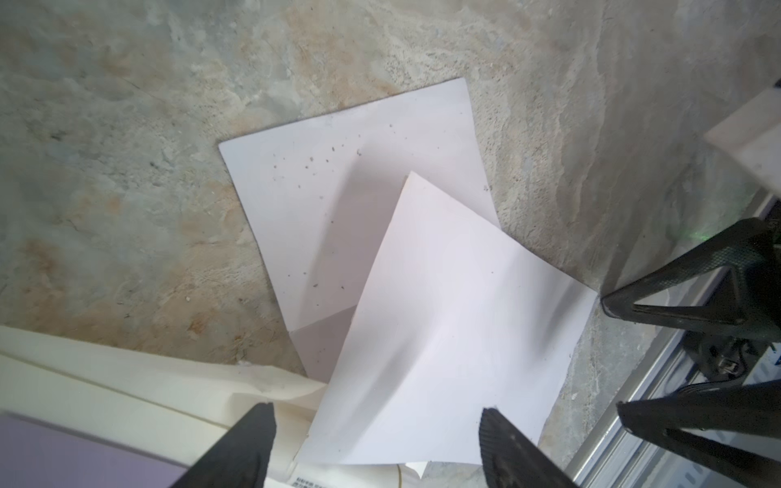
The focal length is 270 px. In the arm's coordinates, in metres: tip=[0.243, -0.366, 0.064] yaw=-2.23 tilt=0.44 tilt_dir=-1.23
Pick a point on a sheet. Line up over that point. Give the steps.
Sheet: pixel (470, 317)
Going straight down, the gripper lands at: (357, 373)
Offset right in the picture ≈ 0.067 m
Offset up in the picture ≈ 0.015 m
Picture right, in the arm's axes = (cos(yaw), sin(yaw)) = (cos(-2.23), sin(-2.23)) = (-0.612, -0.790)
Picture up, in the arm's axes = (-sin(yaw), cos(yaw)) = (0.790, -0.612)
Move = offset right · picture right + offset up · picture up = 0.067 · (-0.612, -0.790) + 0.015 · (0.790, -0.612) = (-0.029, -0.062) m
New position = tip + move = (0.243, -0.366) + (-0.029, -0.062) = (0.214, -0.428) m
Length of the move = √((-0.029)² + (-0.062)²) = 0.068 m
Lined up to begin with (within 0.02 m)? 0.068 ≥ 0.02, so no
